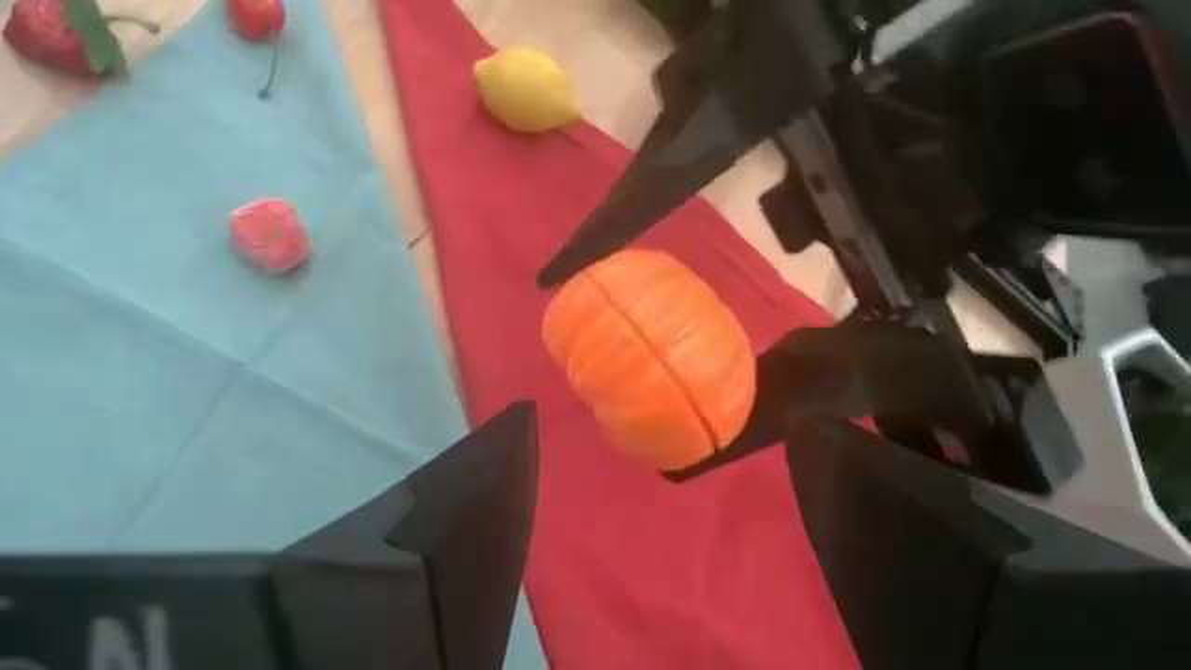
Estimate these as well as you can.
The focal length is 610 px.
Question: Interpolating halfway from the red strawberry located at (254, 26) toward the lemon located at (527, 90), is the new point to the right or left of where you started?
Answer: right

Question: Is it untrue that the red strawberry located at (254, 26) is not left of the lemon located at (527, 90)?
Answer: yes

